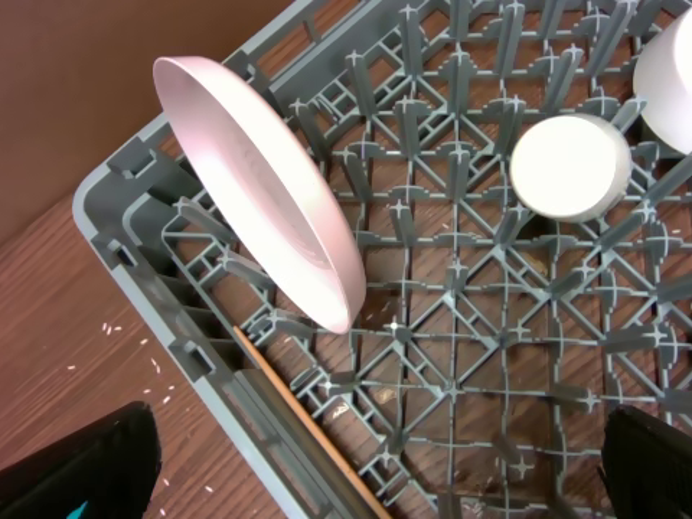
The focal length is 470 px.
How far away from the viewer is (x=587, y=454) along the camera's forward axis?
316 millimetres

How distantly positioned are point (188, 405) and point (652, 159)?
1.353 ft

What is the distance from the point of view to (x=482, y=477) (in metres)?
0.33

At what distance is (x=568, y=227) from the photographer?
1.128 feet

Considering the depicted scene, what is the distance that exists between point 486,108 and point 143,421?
353 mm

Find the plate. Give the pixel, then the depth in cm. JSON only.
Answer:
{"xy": [268, 202], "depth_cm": 32.3}

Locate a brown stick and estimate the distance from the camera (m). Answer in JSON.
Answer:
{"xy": [312, 424], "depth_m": 0.346}

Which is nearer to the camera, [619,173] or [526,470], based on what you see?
[619,173]

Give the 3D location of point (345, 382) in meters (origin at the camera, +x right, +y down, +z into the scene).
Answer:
(0.000, 0.091, 0.347)

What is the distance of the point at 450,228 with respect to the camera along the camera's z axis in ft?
1.23

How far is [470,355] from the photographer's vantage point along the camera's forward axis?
1.141 feet

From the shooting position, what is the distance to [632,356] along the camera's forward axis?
0.32 metres

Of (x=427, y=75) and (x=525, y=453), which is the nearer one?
(x=525, y=453)

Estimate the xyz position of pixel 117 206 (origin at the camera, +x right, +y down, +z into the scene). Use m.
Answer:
(-0.169, -0.039, 0.360)

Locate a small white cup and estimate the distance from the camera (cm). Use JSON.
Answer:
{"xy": [573, 165], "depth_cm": 25.4}

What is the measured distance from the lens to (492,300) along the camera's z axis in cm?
35.4

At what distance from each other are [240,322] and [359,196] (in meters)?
0.14

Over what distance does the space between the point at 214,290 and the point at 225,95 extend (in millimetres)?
225

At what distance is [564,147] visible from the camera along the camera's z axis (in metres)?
0.25

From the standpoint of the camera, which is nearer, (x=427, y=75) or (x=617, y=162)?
(x=617, y=162)
